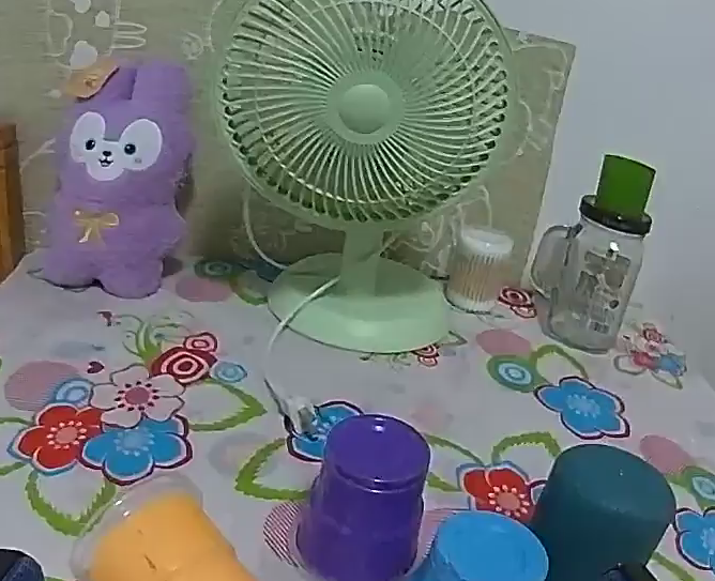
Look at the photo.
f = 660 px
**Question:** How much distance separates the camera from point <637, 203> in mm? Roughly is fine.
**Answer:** 577

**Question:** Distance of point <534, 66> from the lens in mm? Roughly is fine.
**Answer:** 646

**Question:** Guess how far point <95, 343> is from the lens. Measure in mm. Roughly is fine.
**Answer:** 512

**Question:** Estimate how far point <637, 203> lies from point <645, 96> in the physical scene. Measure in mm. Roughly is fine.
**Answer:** 175

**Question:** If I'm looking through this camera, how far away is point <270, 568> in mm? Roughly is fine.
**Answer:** 334

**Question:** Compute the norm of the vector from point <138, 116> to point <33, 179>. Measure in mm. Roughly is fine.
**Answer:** 164

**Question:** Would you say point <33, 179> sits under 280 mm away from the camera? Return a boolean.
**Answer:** false

